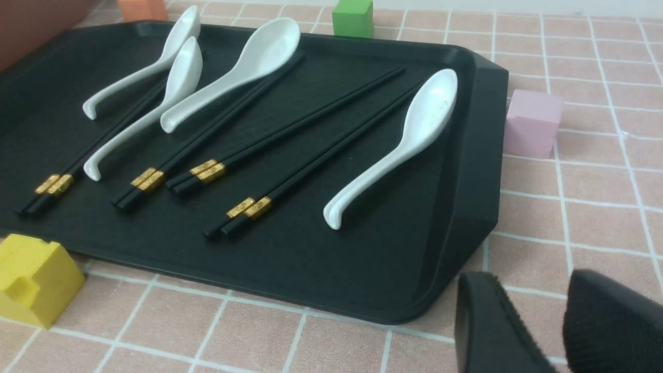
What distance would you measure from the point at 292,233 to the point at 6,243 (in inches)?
6.81

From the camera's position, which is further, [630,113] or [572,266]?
[630,113]

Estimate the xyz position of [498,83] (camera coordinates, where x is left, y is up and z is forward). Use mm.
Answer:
(-125, 89, 376)

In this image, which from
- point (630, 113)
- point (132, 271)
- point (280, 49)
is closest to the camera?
point (132, 271)

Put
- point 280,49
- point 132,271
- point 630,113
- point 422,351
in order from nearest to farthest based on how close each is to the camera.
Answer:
point 422,351, point 132,271, point 630,113, point 280,49

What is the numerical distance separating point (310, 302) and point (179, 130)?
9.29 inches

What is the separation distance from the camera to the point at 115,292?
0.998 ft

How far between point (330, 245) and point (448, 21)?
1.227 feet

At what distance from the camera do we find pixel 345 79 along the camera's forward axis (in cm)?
46.1

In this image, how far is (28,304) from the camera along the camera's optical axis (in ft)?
0.887

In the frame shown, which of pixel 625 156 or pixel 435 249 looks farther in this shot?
pixel 625 156

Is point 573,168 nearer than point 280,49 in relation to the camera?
Yes

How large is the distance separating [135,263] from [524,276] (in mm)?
238

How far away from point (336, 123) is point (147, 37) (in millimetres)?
297

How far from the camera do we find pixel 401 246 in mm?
302

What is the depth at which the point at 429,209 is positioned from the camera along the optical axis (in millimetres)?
323

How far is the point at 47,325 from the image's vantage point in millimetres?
286

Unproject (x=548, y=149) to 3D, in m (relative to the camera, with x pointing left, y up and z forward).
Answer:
(-0.157, 0.035, 0.357)

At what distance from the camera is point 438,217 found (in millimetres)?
303

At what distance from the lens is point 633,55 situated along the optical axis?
18.30 inches

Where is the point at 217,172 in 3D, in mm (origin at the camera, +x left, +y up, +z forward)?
(97, 18, 369)

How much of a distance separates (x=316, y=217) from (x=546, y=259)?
0.496 ft

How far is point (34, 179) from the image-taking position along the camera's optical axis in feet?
1.265
